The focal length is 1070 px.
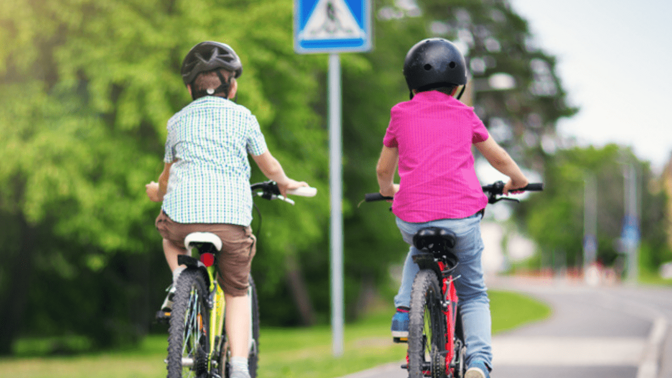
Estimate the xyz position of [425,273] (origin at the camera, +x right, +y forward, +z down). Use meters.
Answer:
(0.41, 4.97, 0.39)

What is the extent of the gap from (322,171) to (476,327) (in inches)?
570

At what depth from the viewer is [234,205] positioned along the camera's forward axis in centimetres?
523

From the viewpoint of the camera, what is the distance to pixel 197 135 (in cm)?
530

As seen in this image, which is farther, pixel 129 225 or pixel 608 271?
pixel 608 271

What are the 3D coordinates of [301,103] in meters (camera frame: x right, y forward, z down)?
(-0.57, 17.59, -1.40)

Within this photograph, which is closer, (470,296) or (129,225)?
(470,296)

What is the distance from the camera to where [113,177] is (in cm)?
1628

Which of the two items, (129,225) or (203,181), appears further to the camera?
(129,225)

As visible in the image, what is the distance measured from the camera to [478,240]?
5.22 m

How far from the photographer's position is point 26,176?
16.7 meters

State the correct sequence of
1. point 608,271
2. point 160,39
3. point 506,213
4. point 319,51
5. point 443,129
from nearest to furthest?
point 443,129 → point 319,51 → point 160,39 → point 506,213 → point 608,271

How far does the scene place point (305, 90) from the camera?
18.2m

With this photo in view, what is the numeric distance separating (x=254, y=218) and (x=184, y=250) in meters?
0.57

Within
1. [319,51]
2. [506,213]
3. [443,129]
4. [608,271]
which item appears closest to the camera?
[443,129]

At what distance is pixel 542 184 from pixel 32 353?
61.2 ft

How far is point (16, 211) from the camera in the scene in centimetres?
1914

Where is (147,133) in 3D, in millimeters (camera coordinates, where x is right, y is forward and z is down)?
(-2987, 16874, -876)

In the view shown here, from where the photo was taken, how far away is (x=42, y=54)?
1703 cm

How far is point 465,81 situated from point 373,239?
74.7 feet

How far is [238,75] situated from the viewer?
18.3 feet

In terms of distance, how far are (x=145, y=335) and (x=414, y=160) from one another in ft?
60.2

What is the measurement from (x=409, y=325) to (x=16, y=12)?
41.6 feet
